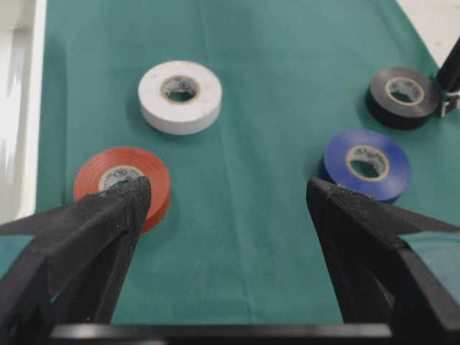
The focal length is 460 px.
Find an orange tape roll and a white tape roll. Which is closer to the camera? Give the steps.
Orange tape roll: at (118, 164), depth ≈ 36.8 cm
White tape roll: at (180, 91), depth ≈ 44.1 cm
Depths: 36.8 < 44.1
Closer: orange tape roll
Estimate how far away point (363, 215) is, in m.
0.117
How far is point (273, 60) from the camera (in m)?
0.479
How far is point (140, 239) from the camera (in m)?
0.354
